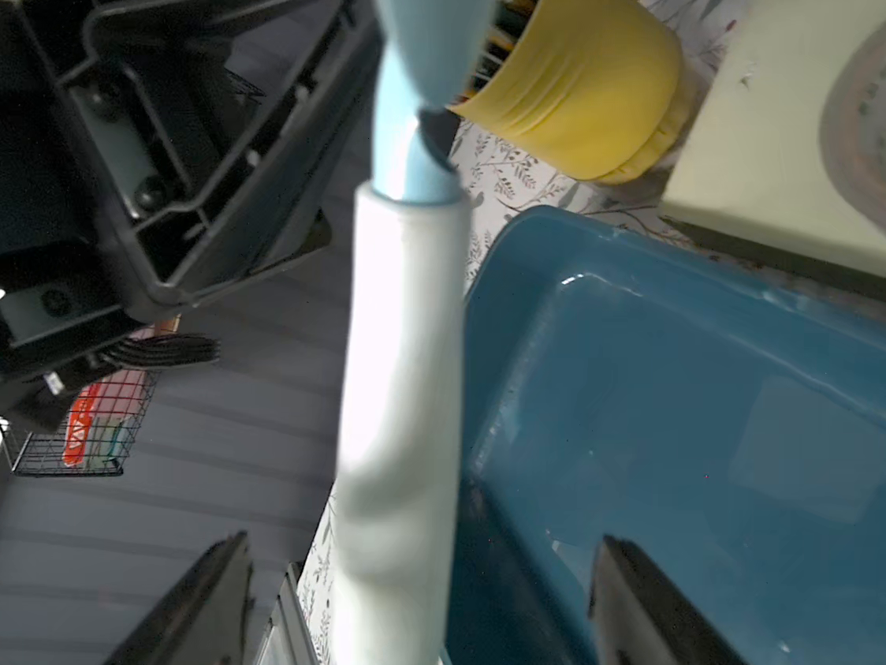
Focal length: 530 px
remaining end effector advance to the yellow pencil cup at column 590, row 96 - 25.5 cm
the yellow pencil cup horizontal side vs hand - Right
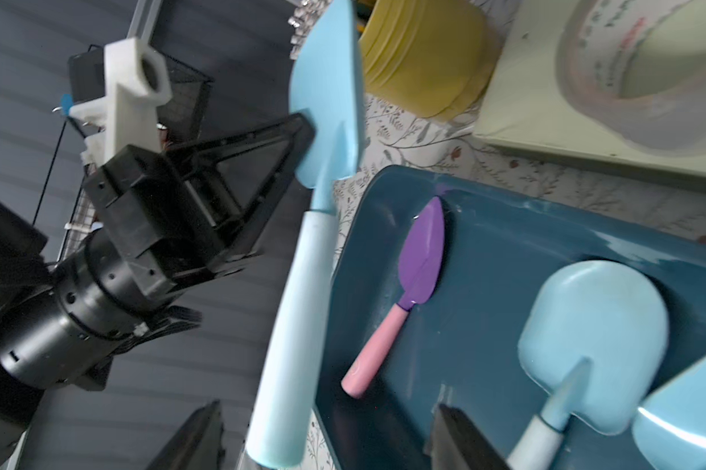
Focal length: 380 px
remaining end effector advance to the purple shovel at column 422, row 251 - 27.0 cm
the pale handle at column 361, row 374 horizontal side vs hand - Right
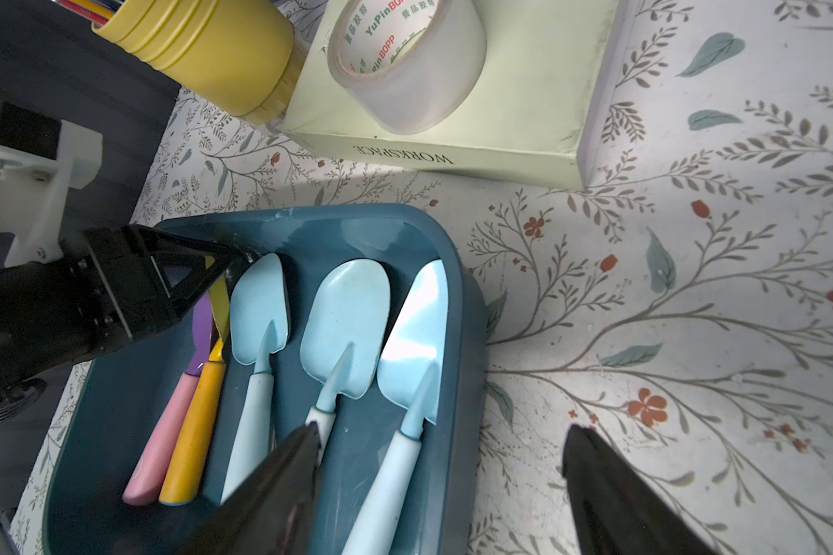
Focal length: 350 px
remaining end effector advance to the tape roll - 23.8 cm
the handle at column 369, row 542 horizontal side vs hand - Left
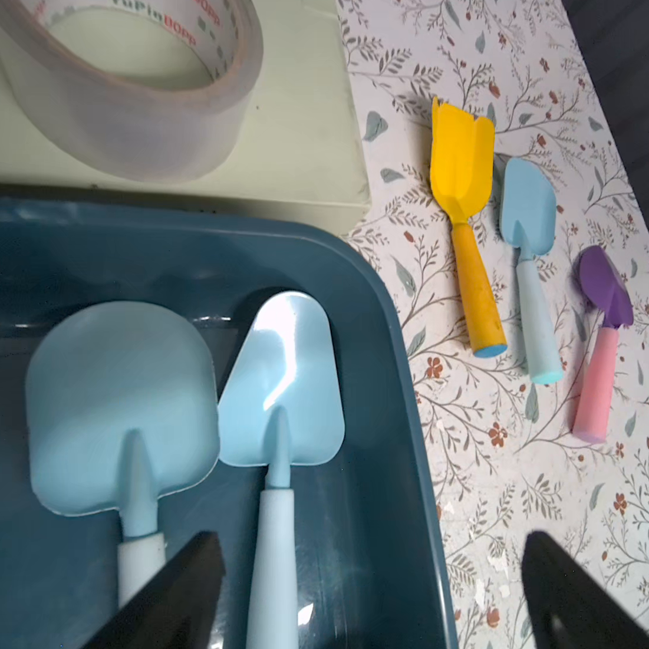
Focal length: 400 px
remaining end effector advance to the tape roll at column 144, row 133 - 10.8 cm
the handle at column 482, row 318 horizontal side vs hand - Right
